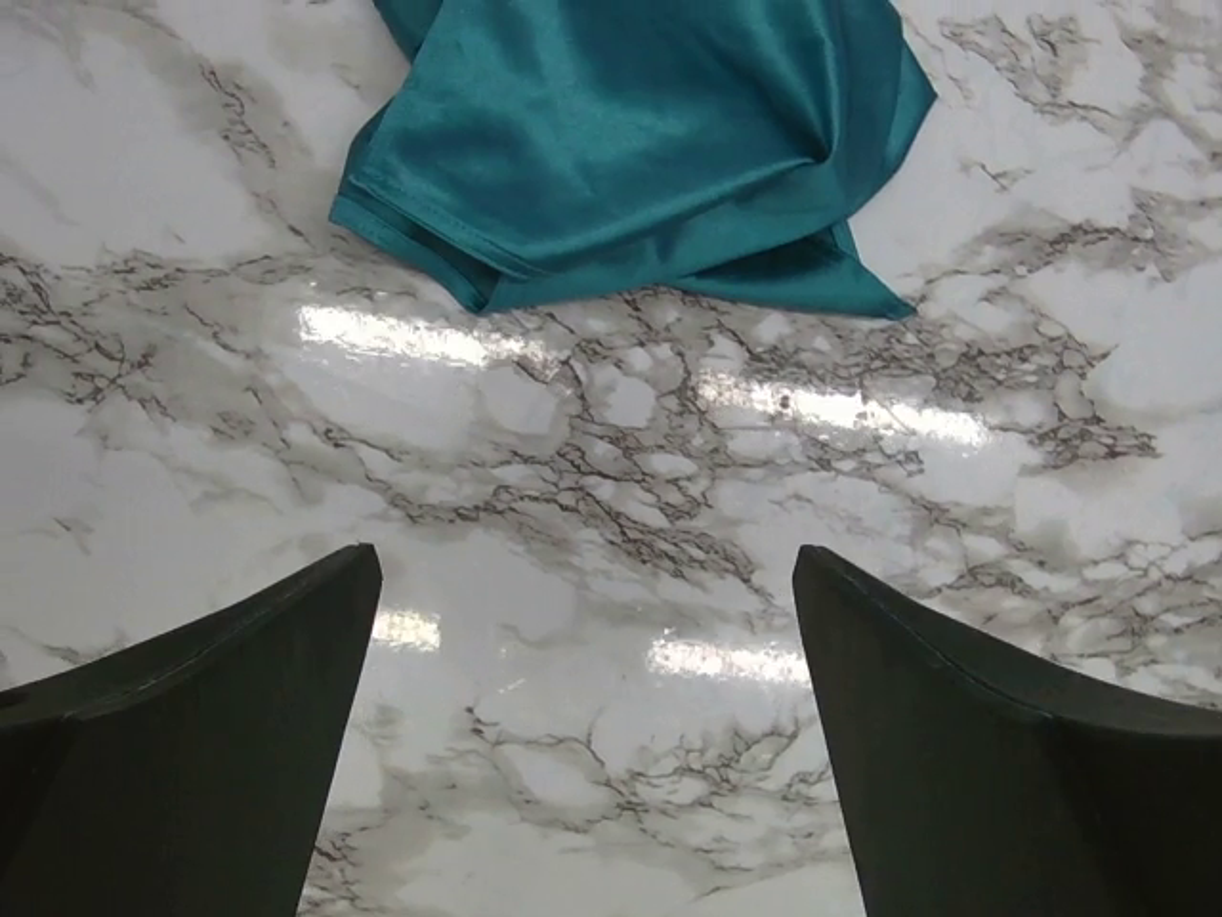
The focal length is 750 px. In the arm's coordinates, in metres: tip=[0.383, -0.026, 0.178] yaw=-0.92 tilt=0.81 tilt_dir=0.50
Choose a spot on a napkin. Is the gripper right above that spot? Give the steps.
Napkin: at (648, 134)
Where the gripper would land: (537, 484)
Offset right in the picture ~ 0.039 m
Offset up in the picture ~ 0.129 m
Picture right, in the arm's axes = (cos(yaw), sin(yaw)) = (cos(-0.92), sin(-0.92)) = (0.606, -0.796)
Picture up, in the arm's axes = (-sin(yaw), cos(yaw)) = (0.796, 0.606)
Move = offset right * picture right + offset up * picture up = 0.039 * (0.606, -0.796) + 0.129 * (0.796, 0.606) = (0.126, 0.047) m
New position = tip + move = (0.383, -0.026) + (0.126, 0.047) = (0.509, 0.021) m
Length of the move = sqrt(0.126**2 + 0.047**2) = 0.134 m
Lined up (within 0.02 m)? 0.134 >= 0.02, so no
